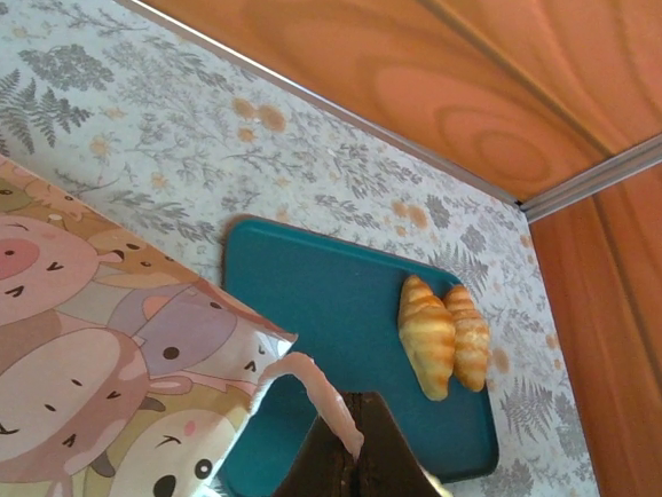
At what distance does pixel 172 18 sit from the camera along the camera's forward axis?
0.55 metres

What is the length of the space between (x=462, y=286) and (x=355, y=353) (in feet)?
0.69

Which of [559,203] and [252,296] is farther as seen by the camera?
[559,203]

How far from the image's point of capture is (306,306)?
1.565 feet

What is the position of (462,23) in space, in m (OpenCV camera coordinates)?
(0.173, -0.297, 0.586)

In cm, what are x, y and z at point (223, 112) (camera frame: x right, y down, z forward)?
(-12.3, -15.6, 51.9)

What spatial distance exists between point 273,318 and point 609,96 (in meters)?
0.65

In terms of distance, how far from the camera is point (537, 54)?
2.081 feet

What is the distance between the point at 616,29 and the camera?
1.960ft

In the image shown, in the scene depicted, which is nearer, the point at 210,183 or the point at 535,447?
the point at 210,183

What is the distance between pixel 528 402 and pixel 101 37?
0.73 m

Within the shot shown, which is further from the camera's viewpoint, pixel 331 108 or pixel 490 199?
pixel 490 199

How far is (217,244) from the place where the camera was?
446 mm

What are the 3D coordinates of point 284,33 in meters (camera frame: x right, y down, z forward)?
(-0.060, -0.277, 0.583)

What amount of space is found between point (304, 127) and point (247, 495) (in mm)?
433

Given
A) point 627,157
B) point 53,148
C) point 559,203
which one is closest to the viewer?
point 53,148

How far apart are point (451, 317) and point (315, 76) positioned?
38.7 cm

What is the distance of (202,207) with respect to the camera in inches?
17.76

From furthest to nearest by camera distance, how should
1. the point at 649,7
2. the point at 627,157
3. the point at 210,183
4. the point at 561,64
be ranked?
the point at 627,157, the point at 561,64, the point at 649,7, the point at 210,183

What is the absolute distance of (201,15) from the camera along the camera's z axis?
1.808 feet

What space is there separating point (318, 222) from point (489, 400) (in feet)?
1.09

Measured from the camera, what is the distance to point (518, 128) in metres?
0.77

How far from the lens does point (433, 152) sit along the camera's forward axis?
2.620 feet
